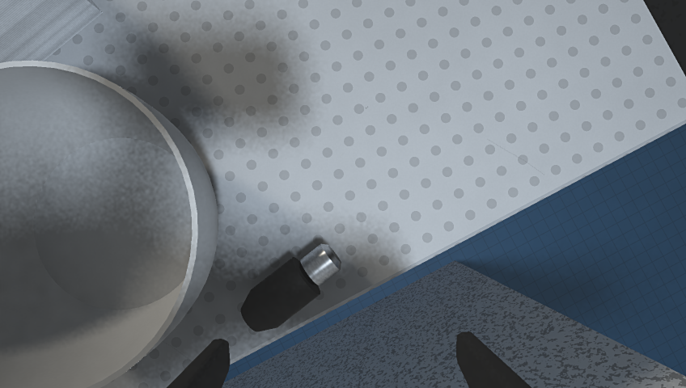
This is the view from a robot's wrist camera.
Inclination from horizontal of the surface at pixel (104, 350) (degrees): 71
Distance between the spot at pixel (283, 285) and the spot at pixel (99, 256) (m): 0.076
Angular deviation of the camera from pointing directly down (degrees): 2
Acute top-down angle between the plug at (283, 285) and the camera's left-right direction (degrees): 38
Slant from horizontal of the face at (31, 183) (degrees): 54
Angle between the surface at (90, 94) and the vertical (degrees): 12
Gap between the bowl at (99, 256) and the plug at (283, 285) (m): 0.018
